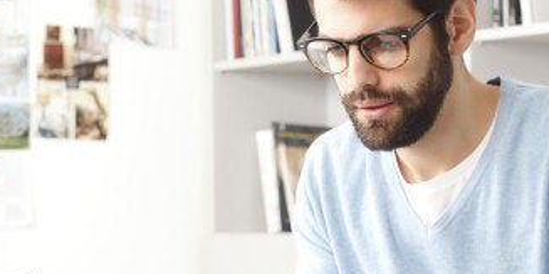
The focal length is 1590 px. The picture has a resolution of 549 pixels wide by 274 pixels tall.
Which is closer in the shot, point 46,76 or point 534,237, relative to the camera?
point 534,237

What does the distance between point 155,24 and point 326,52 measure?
236 centimetres

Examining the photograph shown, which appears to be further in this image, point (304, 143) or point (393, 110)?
point (304, 143)

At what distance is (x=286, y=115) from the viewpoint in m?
4.17

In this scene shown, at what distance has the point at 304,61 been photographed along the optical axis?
382 cm

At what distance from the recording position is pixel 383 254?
188cm

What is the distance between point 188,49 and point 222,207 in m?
0.42

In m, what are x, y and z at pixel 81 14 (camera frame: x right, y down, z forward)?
(-0.47, -0.30, 3.93)

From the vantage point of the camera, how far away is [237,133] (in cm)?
411

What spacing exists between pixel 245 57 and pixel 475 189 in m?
2.24

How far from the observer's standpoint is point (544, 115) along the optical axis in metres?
1.80

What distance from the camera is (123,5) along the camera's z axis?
4.00m

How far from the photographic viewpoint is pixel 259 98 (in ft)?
13.6

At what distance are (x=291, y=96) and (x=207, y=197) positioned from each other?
13.5 inches

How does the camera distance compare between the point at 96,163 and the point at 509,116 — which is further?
the point at 96,163

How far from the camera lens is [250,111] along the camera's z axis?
13.5 feet

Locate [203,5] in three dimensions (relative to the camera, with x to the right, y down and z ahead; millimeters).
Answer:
(-183, -340, 4137)

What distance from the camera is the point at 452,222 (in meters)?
1.81

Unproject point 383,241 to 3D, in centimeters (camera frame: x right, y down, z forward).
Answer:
(13, 12, 188)

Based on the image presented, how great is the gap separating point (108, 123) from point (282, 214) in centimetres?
49

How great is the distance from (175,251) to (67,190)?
1.23ft
